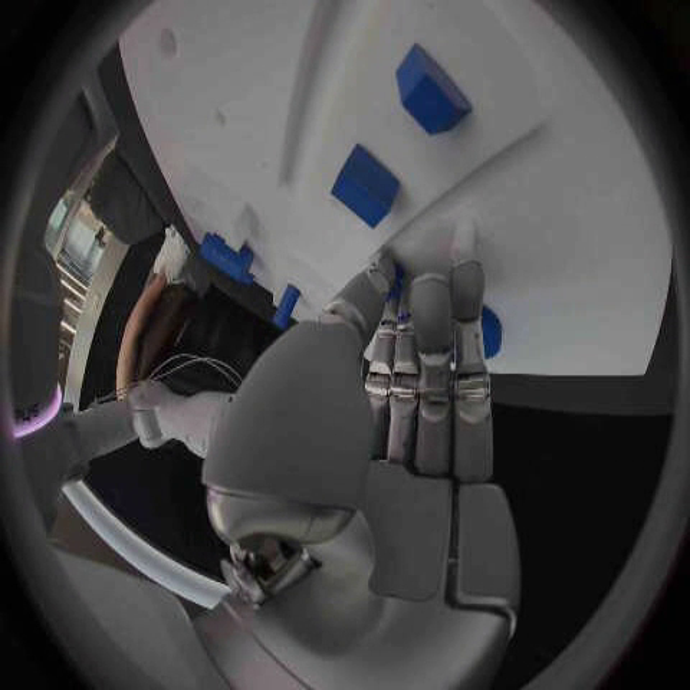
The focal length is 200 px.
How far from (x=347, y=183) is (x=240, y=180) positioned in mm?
99

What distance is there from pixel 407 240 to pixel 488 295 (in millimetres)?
54

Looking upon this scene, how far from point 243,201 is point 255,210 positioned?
0.036 feet

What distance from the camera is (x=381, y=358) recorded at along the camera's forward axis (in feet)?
0.354

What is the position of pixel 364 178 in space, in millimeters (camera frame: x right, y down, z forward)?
(6, -45, 57)

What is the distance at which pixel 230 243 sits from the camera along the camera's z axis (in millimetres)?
167

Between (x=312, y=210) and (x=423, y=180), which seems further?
(x=312, y=210)

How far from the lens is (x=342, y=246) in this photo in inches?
4.68

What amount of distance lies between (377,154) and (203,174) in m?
0.141

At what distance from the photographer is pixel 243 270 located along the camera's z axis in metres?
0.196

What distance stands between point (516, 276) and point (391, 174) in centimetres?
7.3

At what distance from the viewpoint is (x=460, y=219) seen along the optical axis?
7.0 centimetres

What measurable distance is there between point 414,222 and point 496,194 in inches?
1.55

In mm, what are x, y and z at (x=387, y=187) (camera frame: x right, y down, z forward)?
(14, -46, 61)

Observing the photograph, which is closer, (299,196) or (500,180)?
(500,180)

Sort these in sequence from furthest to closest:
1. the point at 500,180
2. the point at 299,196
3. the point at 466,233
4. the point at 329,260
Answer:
the point at 329,260 > the point at 299,196 > the point at 466,233 > the point at 500,180

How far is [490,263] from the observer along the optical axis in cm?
7.9

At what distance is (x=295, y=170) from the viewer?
0.088 metres

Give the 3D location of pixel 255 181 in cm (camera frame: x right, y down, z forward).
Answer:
(-6.0, -8.5, 10.2)

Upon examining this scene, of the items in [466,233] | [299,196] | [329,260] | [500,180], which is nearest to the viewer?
[500,180]

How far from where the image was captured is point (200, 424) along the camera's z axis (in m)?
0.261

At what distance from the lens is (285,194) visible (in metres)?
0.104
